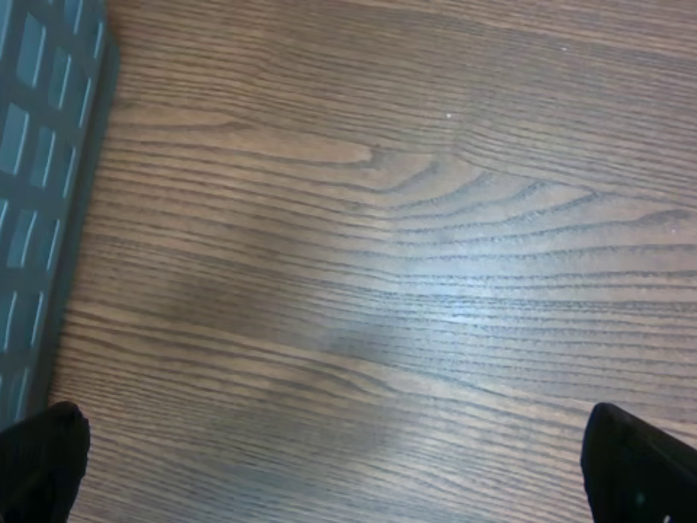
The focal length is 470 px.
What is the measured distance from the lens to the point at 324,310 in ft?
0.894

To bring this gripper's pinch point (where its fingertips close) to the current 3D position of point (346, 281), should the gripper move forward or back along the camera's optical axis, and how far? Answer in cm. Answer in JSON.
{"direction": "forward", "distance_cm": 18.0}

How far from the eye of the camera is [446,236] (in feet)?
0.914

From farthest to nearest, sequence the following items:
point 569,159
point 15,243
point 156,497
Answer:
point 569,159, point 156,497, point 15,243

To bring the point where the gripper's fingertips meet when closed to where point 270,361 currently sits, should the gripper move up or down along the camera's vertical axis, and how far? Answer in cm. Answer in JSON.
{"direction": "down", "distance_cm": 2.3}

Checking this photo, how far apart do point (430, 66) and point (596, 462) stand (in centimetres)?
25.8

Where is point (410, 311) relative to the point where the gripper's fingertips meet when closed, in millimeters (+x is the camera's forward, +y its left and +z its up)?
(179, -40, 5)

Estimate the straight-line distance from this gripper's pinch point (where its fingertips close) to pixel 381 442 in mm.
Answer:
185

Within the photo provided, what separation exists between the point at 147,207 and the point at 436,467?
0.738ft

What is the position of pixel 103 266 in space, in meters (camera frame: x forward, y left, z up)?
(0.272, 0.145, -0.003)

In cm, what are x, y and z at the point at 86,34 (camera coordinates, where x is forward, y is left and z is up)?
(22.5, 12.9, 11.2)

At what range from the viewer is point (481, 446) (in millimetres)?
267

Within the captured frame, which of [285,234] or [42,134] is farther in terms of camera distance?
[285,234]

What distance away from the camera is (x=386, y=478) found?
264 mm

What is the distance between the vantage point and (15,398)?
21.3 centimetres

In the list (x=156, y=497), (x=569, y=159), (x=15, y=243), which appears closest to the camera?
(x=15, y=243)

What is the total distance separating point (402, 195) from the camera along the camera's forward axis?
0.921ft

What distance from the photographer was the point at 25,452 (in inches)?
2.93

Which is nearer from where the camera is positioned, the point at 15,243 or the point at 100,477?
the point at 15,243

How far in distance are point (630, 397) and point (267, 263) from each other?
221mm

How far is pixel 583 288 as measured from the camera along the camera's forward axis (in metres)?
0.277

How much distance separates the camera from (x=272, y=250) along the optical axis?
276mm

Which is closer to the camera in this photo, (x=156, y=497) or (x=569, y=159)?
(x=156, y=497)

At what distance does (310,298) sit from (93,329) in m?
0.128

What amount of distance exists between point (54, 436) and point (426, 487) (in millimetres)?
226

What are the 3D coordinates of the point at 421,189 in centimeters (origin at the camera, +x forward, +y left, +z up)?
(28.1, -4.3, 4.3)

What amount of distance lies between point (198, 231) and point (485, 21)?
21.8 centimetres
